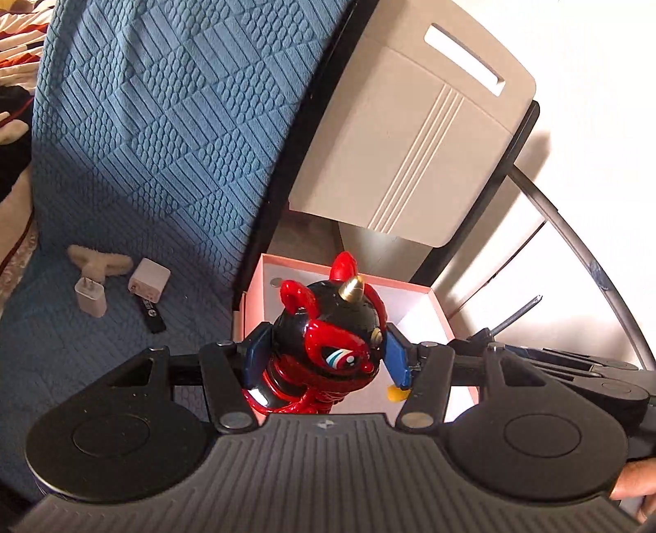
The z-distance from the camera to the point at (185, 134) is 0.306 m.
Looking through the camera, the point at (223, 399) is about 0.068 m away.
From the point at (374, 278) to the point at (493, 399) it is 0.405 m.
